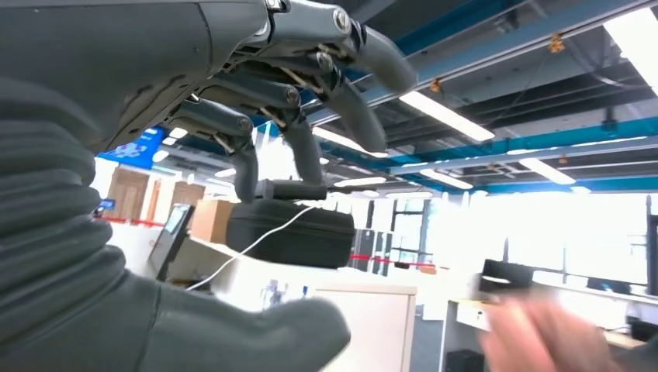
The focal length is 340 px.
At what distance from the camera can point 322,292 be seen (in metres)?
0.46
